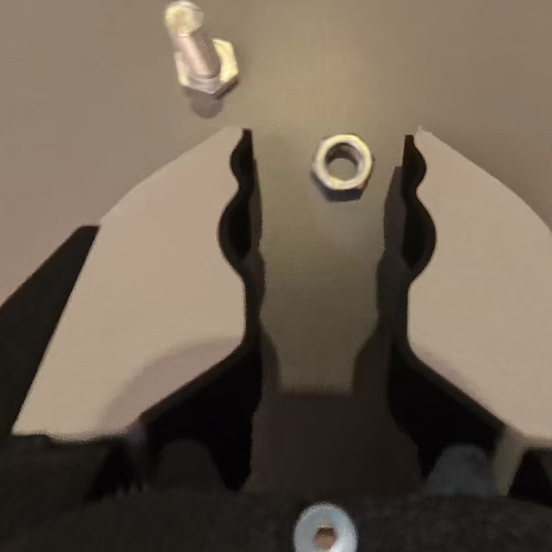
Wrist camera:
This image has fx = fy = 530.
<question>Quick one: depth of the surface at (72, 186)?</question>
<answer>15.9 centimeters.</answer>
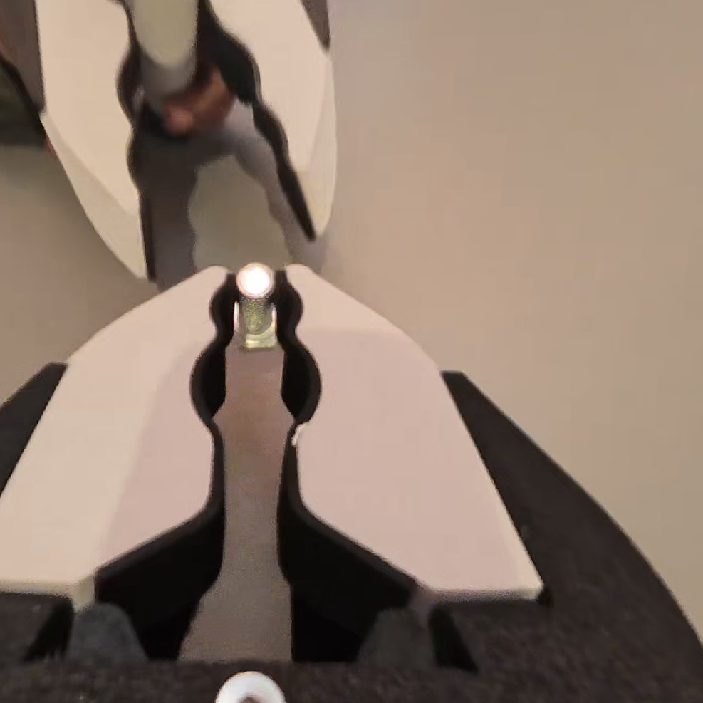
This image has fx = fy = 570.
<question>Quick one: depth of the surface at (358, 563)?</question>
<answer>6.9 centimeters.</answer>
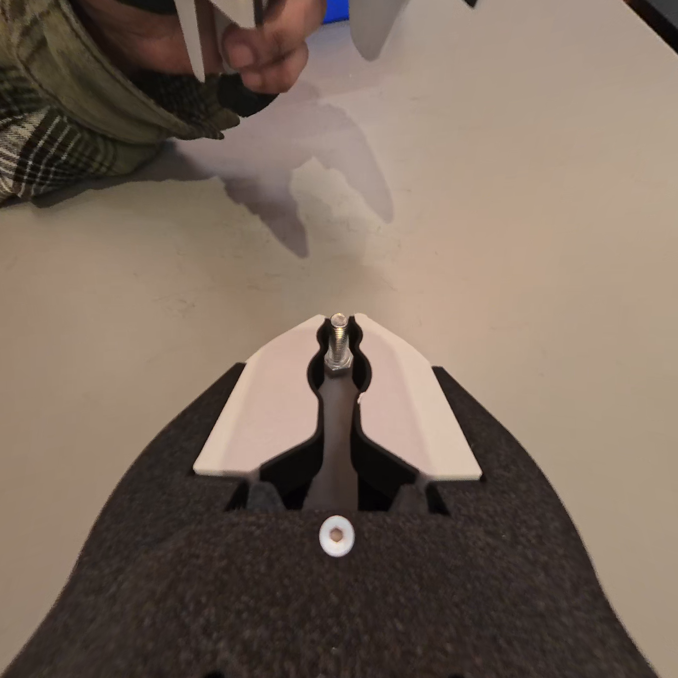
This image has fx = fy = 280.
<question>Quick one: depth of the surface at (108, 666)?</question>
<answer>3.6 centimeters.</answer>
